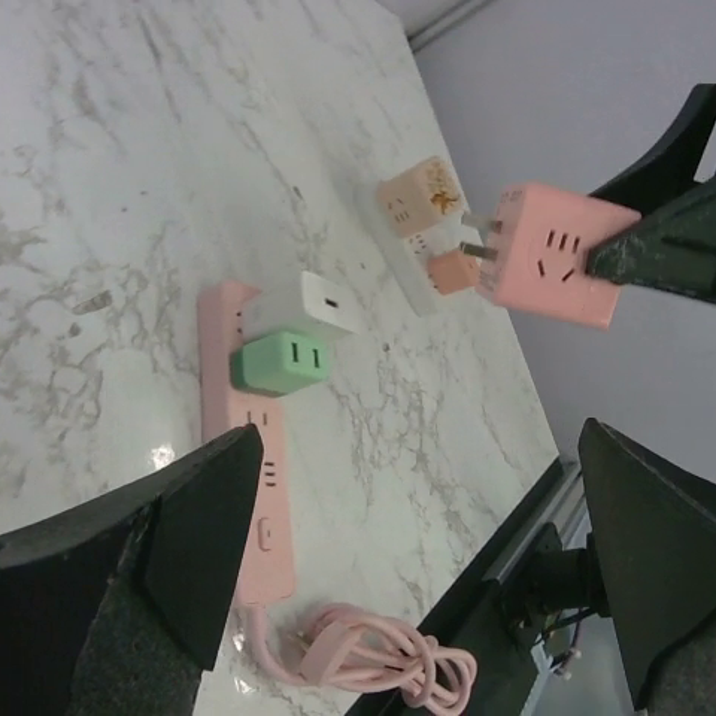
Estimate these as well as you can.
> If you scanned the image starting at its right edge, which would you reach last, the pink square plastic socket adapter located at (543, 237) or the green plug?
The green plug.
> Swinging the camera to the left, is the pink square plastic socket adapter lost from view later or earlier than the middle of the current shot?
Earlier.
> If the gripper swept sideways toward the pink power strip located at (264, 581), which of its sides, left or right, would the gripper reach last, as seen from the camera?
Left.
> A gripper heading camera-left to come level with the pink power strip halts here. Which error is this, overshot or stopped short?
Stopped short.
